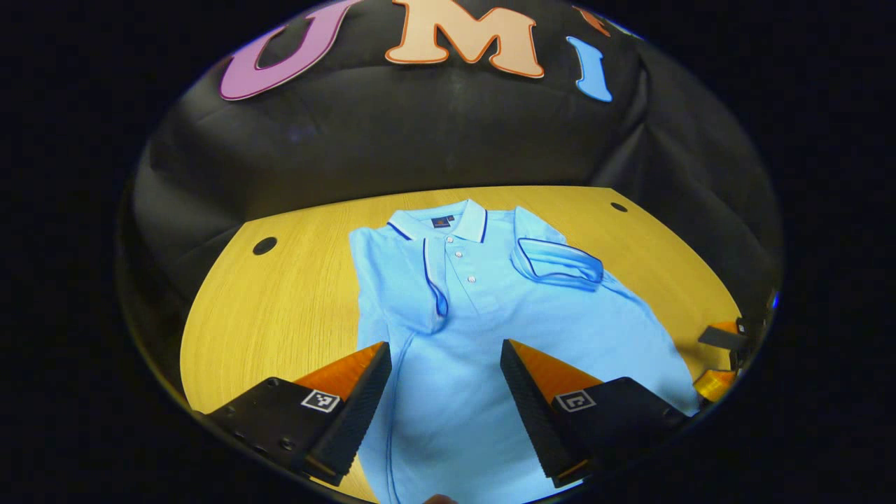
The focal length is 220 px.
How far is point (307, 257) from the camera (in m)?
0.288
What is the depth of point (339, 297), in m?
0.233
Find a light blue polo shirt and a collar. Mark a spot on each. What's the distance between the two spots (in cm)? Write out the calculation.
Light blue polo shirt: at (474, 277), depth ≈ 25.7 cm
Collar: at (406, 219), depth ≈ 35.1 cm
Offset in the image plane ≈ 13.6 cm
Depth offset = 35.1 - 25.7 = 9.4 cm
Distance = √(offset in the image plane² + depth offset²) = √(13.6² + 9.4²) = 16.5 cm
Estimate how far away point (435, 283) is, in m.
0.250
